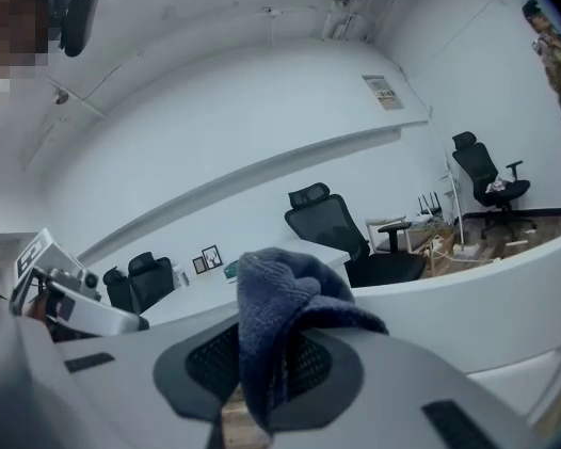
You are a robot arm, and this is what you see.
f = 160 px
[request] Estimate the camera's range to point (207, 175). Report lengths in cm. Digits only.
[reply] 128.3
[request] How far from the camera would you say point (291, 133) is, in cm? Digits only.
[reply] 137.3
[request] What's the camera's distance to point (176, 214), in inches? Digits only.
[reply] 54.6
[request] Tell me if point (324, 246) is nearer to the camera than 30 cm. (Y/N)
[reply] N.
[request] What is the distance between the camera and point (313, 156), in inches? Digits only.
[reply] 60.5
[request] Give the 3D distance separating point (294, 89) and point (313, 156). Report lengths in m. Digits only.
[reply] 0.740
